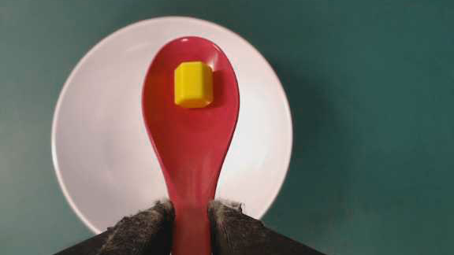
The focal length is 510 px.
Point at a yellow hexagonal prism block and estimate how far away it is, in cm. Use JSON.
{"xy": [192, 83], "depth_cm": 15.3}
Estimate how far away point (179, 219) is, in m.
0.143
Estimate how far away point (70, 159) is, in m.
0.329
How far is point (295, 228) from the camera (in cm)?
37.4
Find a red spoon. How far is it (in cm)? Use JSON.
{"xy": [190, 136], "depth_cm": 15.5}
